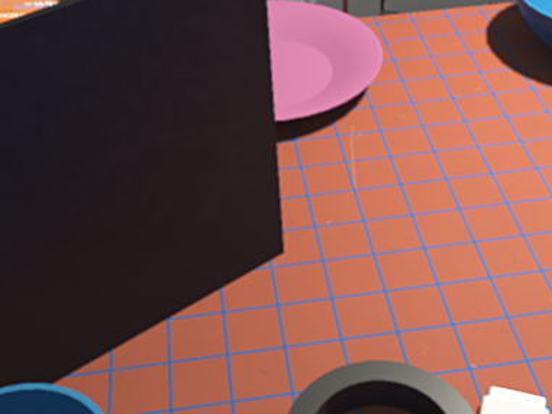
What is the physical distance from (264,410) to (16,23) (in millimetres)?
244

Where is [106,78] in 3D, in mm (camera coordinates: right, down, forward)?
(-82, -62, 400)

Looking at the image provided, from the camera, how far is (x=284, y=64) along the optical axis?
29.09 inches

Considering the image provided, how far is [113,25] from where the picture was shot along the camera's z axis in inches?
15.26

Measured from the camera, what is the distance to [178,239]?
19.17 inches

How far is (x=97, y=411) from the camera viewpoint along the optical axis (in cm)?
35.1

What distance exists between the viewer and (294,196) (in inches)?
23.74

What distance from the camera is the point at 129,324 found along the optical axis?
1.634 feet

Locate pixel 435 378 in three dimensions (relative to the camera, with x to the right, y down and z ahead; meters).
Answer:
(0.087, 0.094, 0.440)

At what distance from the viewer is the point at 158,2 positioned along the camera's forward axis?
396 mm

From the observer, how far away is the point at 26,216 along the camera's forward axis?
41.1 cm

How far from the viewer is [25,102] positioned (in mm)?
379

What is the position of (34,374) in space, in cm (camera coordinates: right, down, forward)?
(-13.9, 9.7, 46.9)
